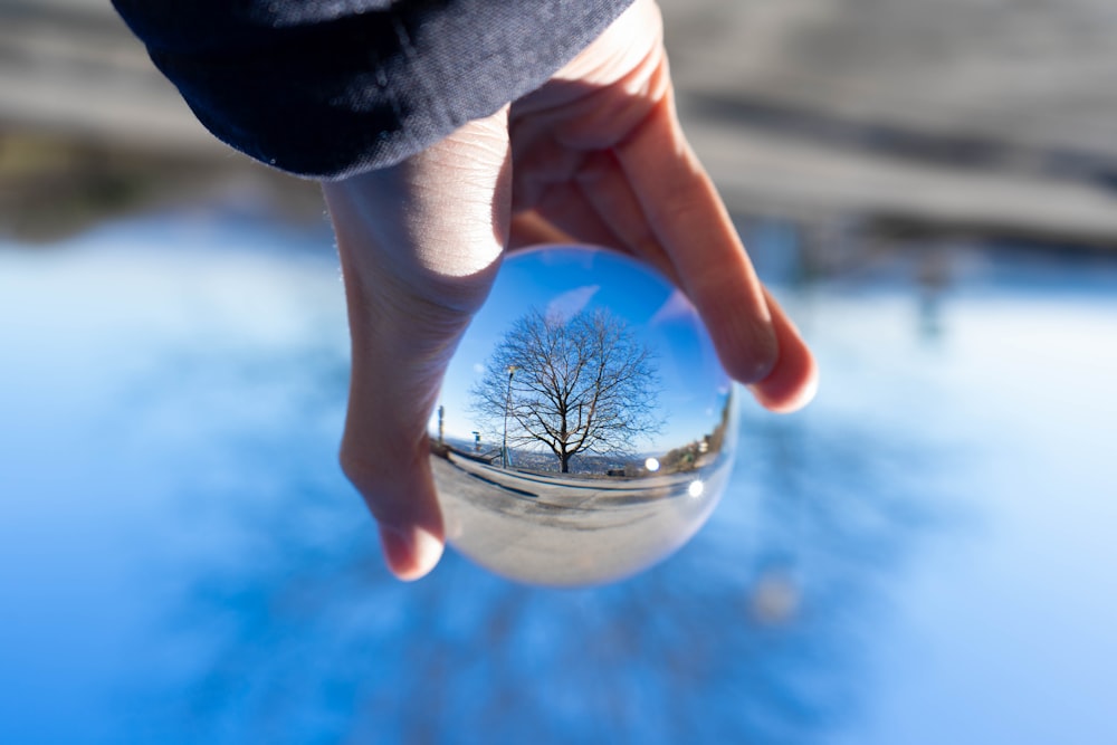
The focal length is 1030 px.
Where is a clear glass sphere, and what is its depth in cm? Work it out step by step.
Position in the image: (581, 420)
Edge pixels: (547, 584), (614, 252)
Apparent span = sqrt((614 - 547)^2 + (584 - 252)^2) = 339 px
Real span ≈ 8.0 cm
Distance from the camera = focal length * real span / apparent span = 1030 * 8.0 / 339 = 24.3 cm
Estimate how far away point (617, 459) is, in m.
0.24
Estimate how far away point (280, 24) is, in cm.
16.1
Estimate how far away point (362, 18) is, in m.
0.16
